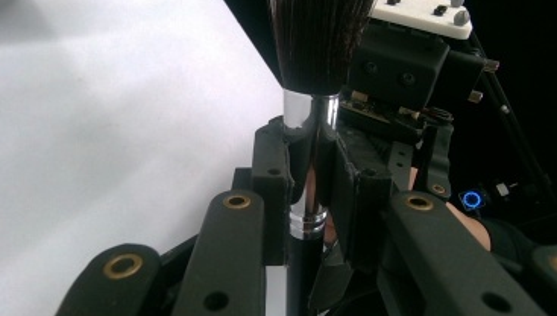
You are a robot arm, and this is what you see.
- So how much further back is pixel <446, 49> than pixel <352, 22>, then? Tell me briefly.
- Approximately 3 inches.
- If I drew a straight line from pixel <310, 266> to pixel <352, 22>, how long would it be? Tell me briefly.
- About 3 inches.
- Depth reading at pixel <313, 152>? Tell me briefly.
- 4 inches from the camera.
- I'm wondering how far pixel <419, 104> is from pixel <313, 152>. Tell me briefly.
- About 4 inches.
